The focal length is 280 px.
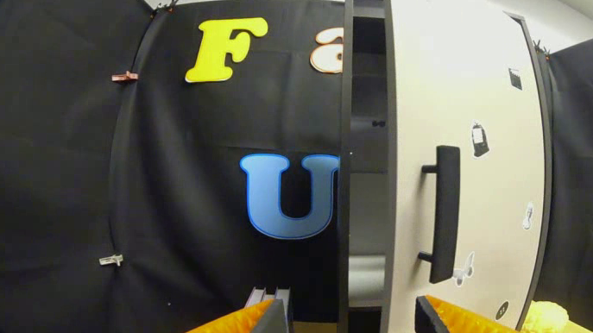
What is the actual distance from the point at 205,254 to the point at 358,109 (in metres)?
0.705

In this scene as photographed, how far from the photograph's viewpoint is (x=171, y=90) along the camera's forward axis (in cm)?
89.1

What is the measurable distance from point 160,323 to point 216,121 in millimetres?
929

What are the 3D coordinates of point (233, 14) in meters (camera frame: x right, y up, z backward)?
(-0.277, 0.668, -0.913)

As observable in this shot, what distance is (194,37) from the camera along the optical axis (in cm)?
90.2

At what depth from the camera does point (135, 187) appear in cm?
86.2

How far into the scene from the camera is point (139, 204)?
2.827ft

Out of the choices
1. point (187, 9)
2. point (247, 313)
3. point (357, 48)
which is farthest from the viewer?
point (187, 9)

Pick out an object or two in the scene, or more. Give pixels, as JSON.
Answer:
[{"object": "cabinet door", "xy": [467, 142]}, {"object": "yellow fuzzy ball", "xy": [545, 319]}]

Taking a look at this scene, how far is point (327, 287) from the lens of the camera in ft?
2.632

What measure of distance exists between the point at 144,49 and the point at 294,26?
23.63 inches

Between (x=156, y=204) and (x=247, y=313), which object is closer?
(x=247, y=313)

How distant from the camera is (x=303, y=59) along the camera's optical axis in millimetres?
888

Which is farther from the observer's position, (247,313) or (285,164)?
(285,164)

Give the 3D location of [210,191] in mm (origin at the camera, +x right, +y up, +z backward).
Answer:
(-281, -91, -859)

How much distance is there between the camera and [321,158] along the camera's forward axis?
82.3 cm

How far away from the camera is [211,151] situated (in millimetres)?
865

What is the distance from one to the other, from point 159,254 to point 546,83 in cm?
179.3
